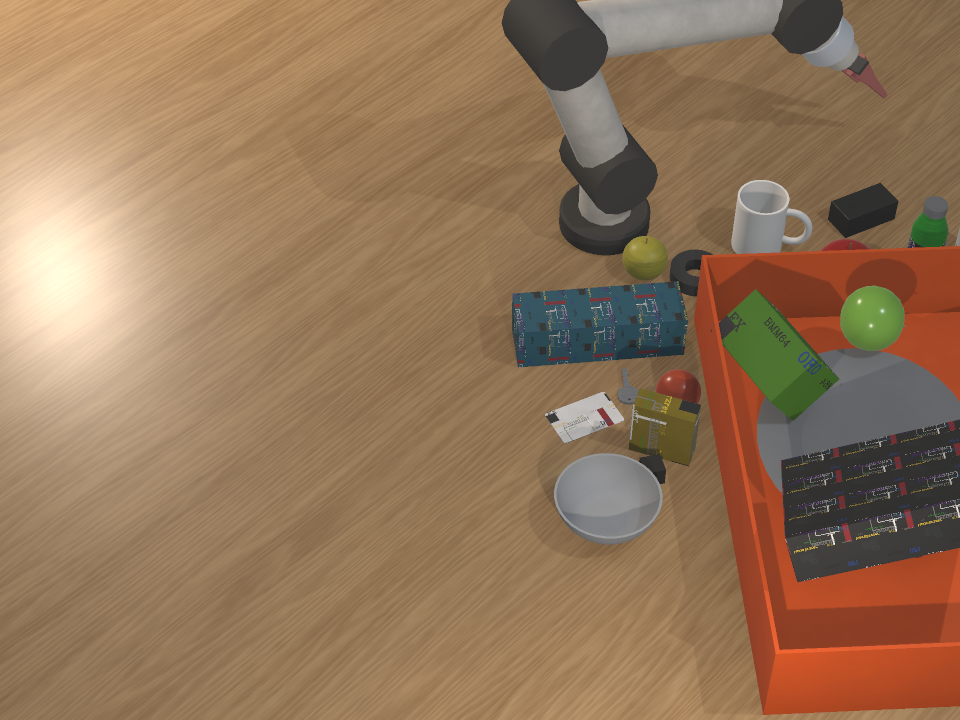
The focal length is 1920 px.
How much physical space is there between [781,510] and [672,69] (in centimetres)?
83.8

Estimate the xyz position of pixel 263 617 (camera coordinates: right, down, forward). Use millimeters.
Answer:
(-248, 295, 2197)

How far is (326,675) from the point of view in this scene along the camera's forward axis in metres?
2.145

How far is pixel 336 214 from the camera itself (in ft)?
8.695

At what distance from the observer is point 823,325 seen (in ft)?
8.218

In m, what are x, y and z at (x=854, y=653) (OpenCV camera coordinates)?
(0.396, 0.311, 2.029)

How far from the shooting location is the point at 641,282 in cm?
256.2

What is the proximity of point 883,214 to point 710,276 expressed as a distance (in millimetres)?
325

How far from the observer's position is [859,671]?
2.056 meters

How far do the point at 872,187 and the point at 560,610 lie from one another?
2.670 feet

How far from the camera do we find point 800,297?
248.6 cm

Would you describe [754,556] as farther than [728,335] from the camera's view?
No

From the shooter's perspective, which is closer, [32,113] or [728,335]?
[728,335]

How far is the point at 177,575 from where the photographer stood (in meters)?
2.237

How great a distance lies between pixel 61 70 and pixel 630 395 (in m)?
1.040

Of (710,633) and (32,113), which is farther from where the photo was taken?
(32,113)

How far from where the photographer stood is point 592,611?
86.75 inches
